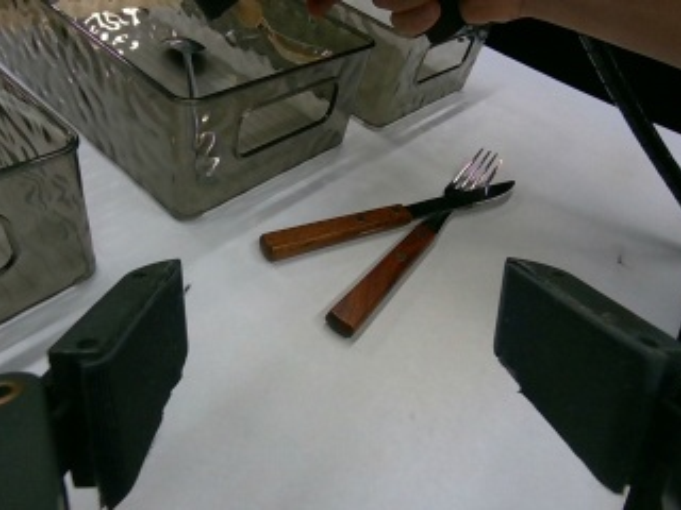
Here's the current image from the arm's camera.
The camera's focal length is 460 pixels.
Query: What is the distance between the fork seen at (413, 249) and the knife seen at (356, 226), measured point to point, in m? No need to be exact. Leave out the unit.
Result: 0.04
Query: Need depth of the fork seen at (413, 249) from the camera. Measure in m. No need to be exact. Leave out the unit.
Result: 0.27
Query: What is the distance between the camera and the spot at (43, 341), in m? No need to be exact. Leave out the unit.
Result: 0.19
